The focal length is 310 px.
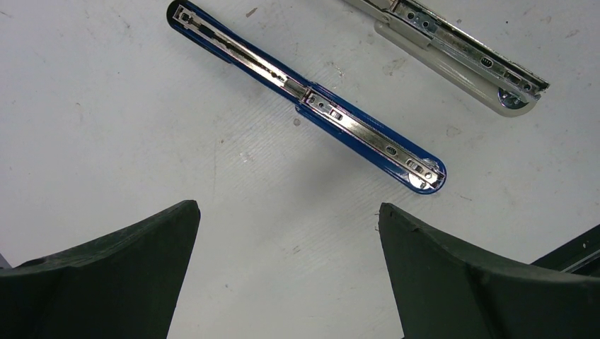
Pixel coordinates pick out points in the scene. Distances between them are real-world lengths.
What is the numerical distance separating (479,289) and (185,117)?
294 mm

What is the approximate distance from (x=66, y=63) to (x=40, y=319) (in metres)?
0.34

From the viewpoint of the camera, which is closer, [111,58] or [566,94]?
[566,94]

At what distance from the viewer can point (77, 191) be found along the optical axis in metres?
0.33

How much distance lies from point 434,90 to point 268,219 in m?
0.20

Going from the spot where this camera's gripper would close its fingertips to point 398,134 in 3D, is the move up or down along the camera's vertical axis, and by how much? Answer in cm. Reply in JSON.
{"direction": "up", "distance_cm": 5.2}

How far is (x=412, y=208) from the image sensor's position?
29.2cm

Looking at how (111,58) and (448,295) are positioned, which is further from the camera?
(111,58)

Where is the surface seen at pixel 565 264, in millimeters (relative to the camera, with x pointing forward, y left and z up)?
(284, -251, -86)

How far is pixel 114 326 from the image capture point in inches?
3.24

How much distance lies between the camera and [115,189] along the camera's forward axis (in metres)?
0.32

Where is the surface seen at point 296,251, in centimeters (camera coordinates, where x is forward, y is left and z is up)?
(31.1, 0.1, -7.9)

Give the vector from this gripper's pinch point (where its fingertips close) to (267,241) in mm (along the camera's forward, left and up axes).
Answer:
(163, 26, -52)

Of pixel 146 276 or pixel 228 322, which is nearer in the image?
pixel 146 276

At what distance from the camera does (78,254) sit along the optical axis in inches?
3.19

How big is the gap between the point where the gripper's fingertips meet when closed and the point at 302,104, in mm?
138

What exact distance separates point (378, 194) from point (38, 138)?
0.36 m

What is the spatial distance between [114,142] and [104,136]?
1.3 cm

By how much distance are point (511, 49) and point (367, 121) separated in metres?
0.14

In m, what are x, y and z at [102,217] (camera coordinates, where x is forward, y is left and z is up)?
(0.330, 0.213, -0.048)

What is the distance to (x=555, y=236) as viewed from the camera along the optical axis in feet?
0.92

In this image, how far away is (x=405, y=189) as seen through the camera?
29.0 centimetres

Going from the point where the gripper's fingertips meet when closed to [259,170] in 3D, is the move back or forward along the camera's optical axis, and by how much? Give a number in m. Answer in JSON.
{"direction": "forward", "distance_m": 0.154}

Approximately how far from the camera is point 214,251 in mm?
321

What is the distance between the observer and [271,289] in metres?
0.32

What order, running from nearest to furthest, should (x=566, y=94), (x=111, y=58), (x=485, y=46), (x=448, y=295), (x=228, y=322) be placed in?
(x=448, y=295)
(x=485, y=46)
(x=566, y=94)
(x=111, y=58)
(x=228, y=322)

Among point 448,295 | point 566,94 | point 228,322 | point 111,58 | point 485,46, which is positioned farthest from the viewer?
point 228,322
